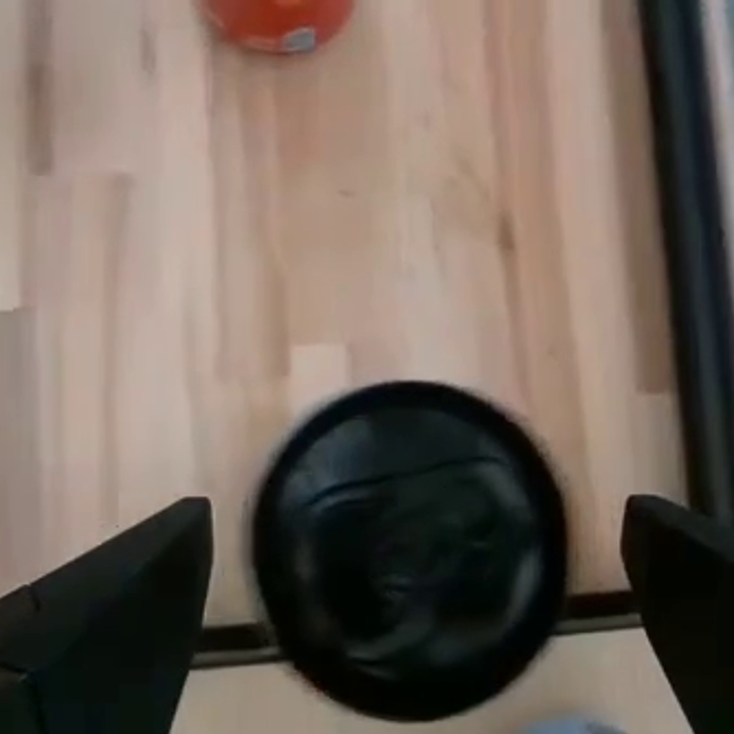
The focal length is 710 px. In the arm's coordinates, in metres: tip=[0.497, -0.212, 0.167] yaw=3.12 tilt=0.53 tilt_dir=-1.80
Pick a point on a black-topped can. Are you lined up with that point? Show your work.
Black-topped can: pixel (409, 548)
Going straight down, the gripper lands at: (339, 514)
Error right in the image ≈ 0.024 m
Error up in the image ≈ -0.011 m
Image right, in the arm's axes = (cos(yaw), sin(yaw)) = (cos(3.12), sin(3.12)) = (-1.000, 0.022)
Image up, in the arm's axes = (-sin(yaw), cos(yaw)) = (-0.022, -1.000)
Move = error right × image right + error up × image up = 0.024 × (-1.000, 0.022) + (-0.011) × (-0.022, -1.000) = (-0.024, 0.012) m
Target = tip + move = (0.497, -0.212) + (-0.024, 0.012) = (0.473, -0.200) m
Distance to move = √((-0.024)² + 0.012²) = 0.027 m
Lined up (within 0.02 m)? 0.027 ≥ 0.02, so no
